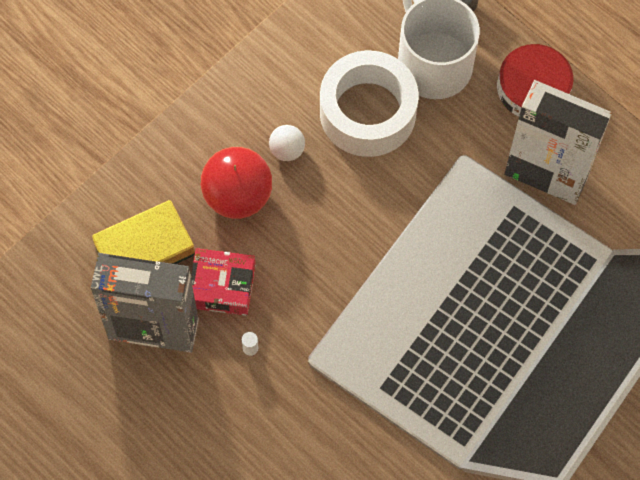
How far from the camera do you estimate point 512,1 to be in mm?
2870

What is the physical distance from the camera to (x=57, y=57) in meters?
2.828

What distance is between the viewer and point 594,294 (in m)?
1.925

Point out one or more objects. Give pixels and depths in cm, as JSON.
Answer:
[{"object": "ball", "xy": [287, 143], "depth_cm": 198.3}]

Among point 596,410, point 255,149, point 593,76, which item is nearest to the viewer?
point 596,410

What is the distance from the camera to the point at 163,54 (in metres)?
2.831

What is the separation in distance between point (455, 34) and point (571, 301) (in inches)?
13.79

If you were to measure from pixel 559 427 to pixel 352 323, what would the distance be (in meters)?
0.275

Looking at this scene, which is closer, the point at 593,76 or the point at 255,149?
the point at 255,149

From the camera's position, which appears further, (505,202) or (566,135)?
(505,202)

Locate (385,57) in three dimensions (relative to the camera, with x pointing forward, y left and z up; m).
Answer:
(2.012, -0.075, 0.208)

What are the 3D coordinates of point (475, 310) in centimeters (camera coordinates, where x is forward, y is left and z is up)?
(194.0, -17.1, -7.7)

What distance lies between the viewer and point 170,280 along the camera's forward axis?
5.852 feet

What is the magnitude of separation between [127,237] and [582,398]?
0.532m

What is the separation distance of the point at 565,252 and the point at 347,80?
0.318 metres

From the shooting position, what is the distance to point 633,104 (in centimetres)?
280.4

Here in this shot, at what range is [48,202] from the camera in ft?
8.981

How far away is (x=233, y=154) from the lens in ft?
6.377
